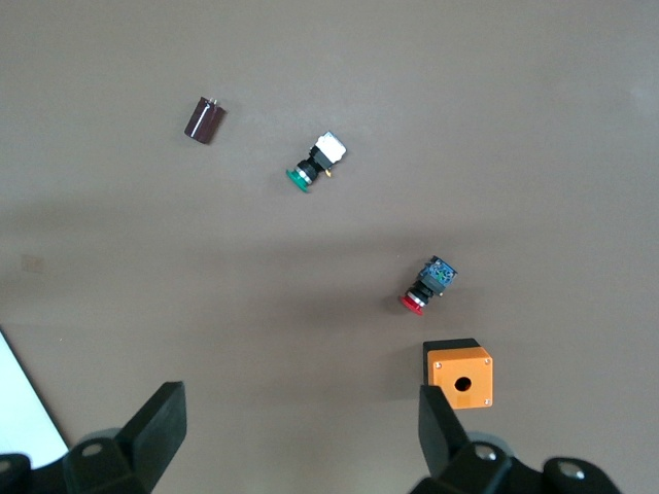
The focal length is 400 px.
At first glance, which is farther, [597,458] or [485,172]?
[597,458]

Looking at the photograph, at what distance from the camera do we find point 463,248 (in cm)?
54.7

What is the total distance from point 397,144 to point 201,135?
9.92 inches

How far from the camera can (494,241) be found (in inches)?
21.47

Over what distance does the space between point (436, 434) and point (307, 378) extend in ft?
1.59

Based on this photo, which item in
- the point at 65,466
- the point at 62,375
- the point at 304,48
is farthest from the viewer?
the point at 62,375

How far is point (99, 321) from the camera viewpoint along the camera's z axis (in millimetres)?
570

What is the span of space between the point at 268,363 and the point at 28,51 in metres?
0.52

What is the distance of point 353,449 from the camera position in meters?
0.61

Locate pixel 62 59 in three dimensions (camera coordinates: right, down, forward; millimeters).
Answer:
(-345, -242, 504)

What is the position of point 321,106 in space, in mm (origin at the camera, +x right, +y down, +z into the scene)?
(-13, -184, 514)

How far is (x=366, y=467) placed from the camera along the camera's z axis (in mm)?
612

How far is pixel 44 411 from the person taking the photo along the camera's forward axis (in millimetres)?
586

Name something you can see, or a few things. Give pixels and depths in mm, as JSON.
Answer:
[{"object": "orange box", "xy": [461, 375], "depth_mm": 514}]

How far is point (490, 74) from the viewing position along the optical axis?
0.51 metres

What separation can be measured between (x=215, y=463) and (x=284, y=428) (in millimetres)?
125

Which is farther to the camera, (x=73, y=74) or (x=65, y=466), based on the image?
(x=73, y=74)

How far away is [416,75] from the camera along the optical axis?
50.6 centimetres
